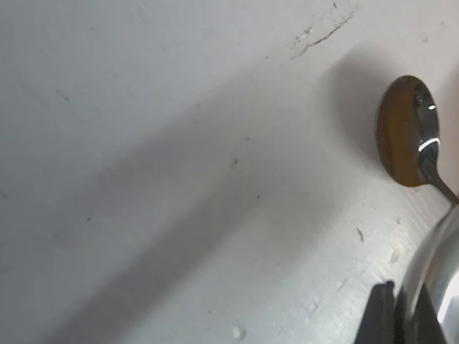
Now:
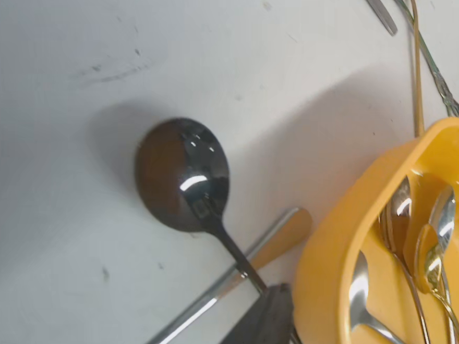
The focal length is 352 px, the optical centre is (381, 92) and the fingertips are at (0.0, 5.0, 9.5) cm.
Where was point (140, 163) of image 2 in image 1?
[377, 130]
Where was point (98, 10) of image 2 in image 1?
out of view
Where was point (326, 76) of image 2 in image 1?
out of view
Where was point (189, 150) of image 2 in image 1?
[421, 114]
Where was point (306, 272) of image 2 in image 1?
out of view
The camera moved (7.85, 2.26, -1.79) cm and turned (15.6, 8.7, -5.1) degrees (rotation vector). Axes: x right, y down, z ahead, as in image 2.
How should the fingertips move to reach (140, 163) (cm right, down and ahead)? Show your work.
Same point in image 1: (377, 130)
Lens distortion: small
Corrected for the turn = (377, 130) rotated by (-15.6, -8.7, 5.1) degrees = (312, 231)
Disparity in x = 312 − 140 = 172 px
Pixels from centre = 312 − 381 = -69 px
Depth = (focal length × move right − pixels from centre × move ahead) ÷ disparity = (352 × 7.85 − (-69) × (-1.79)) ÷ 172 = (2763.2 − 123.51) ÷ 172 = 2639.69 ÷ 172 = 15.3 cm
Right of the camera ≈ -10.6 cm
Down from the camera ≈ 2.9 cm
From the fingertips = (right, down, depth) − fingertips = (-10.6, 2.9, 15.3) − (0.0, 5.0, 9.5) = (-10.6, -2.1, 5.8) cm
Would the fingertips close on that exact spot? no
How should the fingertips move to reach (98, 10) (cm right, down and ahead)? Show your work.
Same point in image 1: out of view, so can't triangulate
Depth ≈ 16.8 cm
Right of the camera ≈ -13.6 cm
Down from the camera ≈ -3.7 cm
From the fingertips = (right, down, depth) − fingertips = (-13.6, -3.7, 16.8) − (0.0, 5.0, 9.5) = (-13.6, -8.7, 7.3) cm
Would the fingertips close on that exact spot? no
